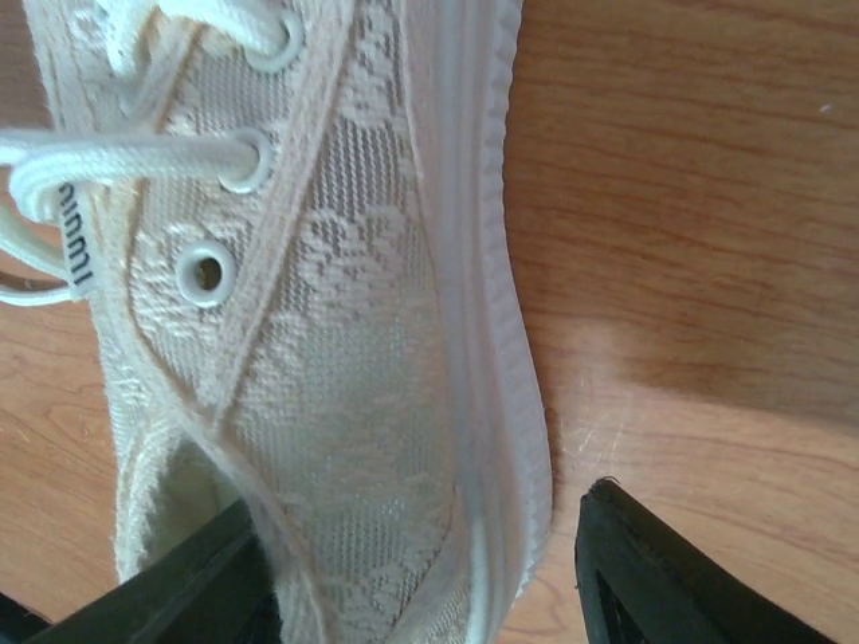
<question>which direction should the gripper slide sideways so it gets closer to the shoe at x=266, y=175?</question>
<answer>Left.</answer>
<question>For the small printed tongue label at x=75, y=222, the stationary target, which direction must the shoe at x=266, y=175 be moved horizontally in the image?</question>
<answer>Left.</answer>
